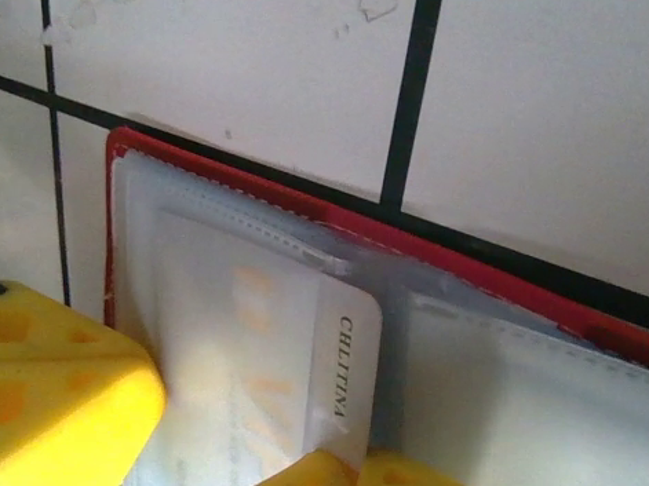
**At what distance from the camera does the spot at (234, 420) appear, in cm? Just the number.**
10.5

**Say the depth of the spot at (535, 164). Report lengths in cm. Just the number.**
7.0

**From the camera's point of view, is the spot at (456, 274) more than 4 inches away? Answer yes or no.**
no

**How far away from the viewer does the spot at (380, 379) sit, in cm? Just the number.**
8.4

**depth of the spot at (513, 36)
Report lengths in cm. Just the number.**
6.9

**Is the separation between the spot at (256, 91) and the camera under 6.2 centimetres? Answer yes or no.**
no

